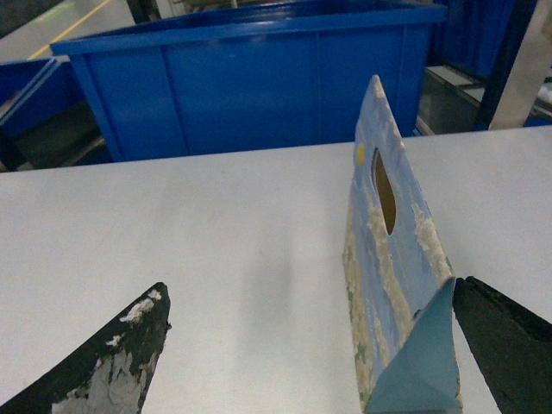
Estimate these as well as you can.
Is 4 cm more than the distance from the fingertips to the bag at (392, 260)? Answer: no
